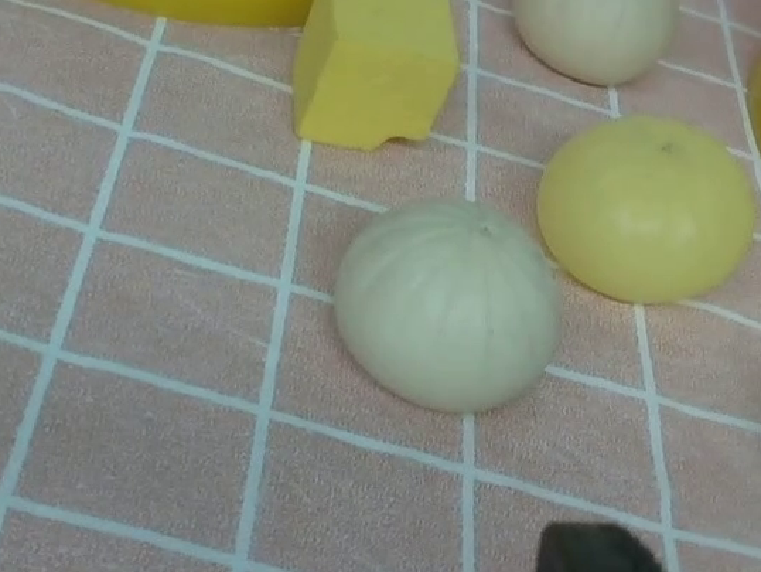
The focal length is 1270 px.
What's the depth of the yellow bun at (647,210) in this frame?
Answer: about 32.1 centimetres
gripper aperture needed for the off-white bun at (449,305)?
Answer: about 5.0 centimetres
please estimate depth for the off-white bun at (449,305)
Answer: about 27.7 centimetres
